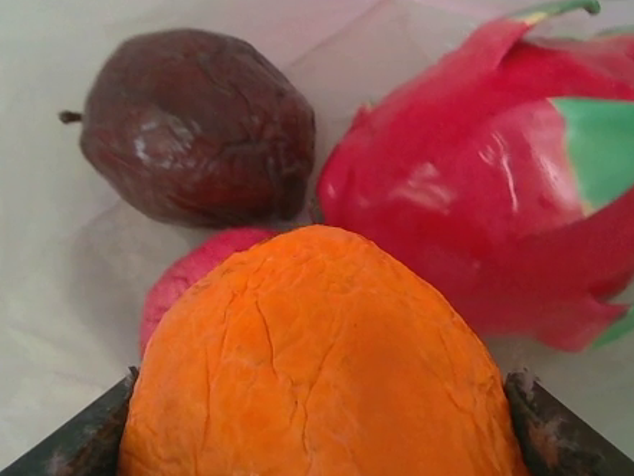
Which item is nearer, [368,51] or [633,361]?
[633,361]

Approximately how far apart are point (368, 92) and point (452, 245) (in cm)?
13.4

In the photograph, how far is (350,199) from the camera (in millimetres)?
156

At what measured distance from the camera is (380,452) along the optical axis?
2.61 inches

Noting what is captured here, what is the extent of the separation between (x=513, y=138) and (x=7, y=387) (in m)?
0.201

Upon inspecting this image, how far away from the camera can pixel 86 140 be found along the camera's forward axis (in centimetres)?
19.0

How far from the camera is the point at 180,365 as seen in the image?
0.248 ft

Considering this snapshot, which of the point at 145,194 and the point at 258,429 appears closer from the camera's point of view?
the point at 258,429

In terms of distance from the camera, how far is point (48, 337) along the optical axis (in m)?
0.223

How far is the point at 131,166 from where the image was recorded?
184 millimetres

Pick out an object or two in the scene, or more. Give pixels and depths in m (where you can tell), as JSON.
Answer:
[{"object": "dark purple fruit", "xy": [196, 127], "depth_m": 0.180}, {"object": "orange fruit", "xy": [321, 403], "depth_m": 0.068}, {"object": "red dragon fruit", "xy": [515, 200], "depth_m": 0.133}, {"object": "small pink-red fruit", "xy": [187, 284]}]

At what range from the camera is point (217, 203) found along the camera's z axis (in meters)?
0.190

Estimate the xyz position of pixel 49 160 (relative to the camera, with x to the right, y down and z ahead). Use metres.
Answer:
(-0.120, -0.035, 0.254)

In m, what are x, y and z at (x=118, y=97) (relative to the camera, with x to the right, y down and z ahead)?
(-0.065, -0.046, 0.183)

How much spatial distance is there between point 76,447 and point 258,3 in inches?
10.16

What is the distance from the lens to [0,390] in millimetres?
217

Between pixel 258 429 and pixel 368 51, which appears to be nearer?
pixel 258 429

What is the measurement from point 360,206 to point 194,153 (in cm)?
6.0
